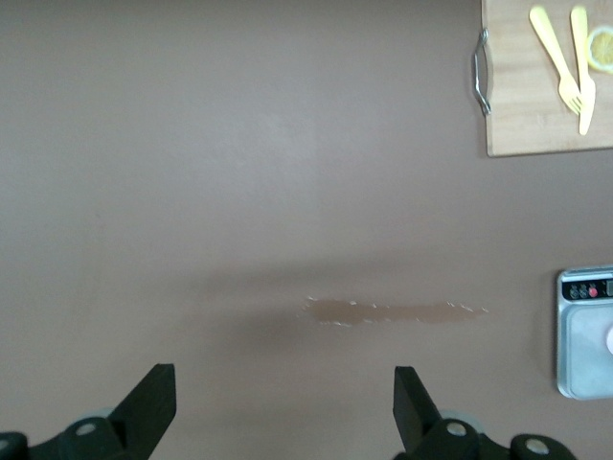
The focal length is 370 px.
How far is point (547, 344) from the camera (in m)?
0.579
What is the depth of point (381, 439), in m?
0.581
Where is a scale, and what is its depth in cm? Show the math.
Pixel: (584, 287)
Edge pixels: (585, 268), (585, 399)
Apparent size = 399 − 268 = 131 px
Physical size ≈ 19.7 cm
Depth = focal length × physical size ÷ apparent size = 370 × 19.7 ÷ 131 = 55.6 cm
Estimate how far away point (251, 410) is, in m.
0.565
